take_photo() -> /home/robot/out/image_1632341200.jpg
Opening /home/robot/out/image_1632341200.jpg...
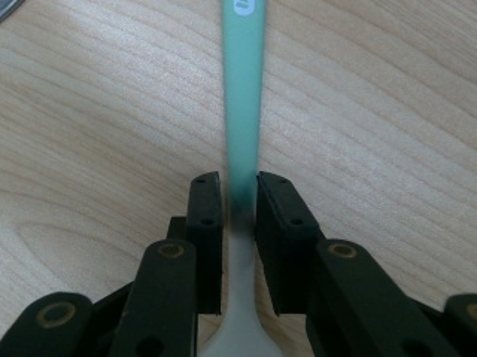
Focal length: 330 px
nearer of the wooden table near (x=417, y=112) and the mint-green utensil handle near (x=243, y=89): mint-green utensil handle
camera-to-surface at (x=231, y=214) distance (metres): 0.098
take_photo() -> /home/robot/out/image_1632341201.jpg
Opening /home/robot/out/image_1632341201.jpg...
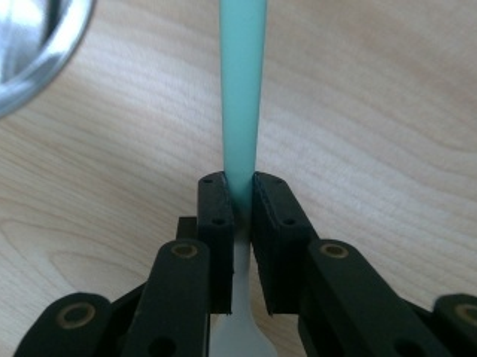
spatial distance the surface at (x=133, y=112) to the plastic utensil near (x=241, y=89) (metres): 0.079
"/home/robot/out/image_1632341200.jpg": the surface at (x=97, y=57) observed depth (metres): 0.112
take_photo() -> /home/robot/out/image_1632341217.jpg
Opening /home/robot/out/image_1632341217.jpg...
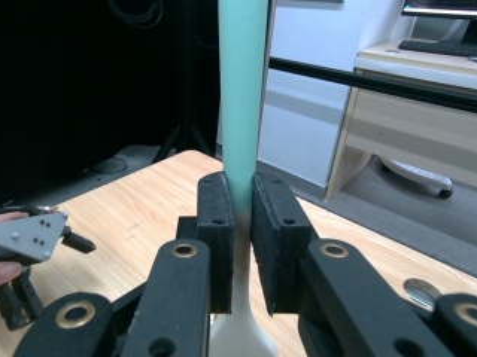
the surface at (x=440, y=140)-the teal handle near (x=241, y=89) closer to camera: teal handle near (x=241, y=89)
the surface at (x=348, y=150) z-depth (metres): 1.691
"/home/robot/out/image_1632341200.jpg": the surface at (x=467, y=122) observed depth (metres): 0.121
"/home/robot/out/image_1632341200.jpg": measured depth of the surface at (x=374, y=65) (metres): 0.118
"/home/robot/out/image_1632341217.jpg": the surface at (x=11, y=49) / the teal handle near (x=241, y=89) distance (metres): 1.385
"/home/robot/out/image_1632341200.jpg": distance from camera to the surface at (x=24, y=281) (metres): 0.114
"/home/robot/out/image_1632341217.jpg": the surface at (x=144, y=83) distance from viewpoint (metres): 1.653
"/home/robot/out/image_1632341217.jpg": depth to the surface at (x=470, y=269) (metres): 1.411
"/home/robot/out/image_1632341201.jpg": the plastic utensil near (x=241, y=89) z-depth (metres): 0.080
